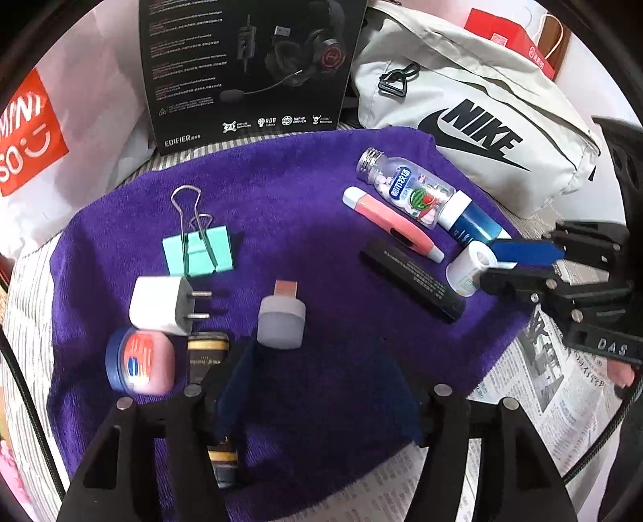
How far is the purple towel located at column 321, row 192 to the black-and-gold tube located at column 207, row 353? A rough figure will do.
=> Around 143 mm, point to point.
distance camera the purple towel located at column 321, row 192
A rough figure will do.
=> The camera is 188 mm from the purple towel located at column 321, row 192.
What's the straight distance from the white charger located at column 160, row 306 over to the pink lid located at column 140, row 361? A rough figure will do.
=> The distance is about 30 mm.
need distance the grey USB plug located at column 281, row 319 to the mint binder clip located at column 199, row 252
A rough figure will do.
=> Roughly 65 mm in a straight line.
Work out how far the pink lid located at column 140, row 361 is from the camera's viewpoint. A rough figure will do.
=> Somewhere near 91 mm.
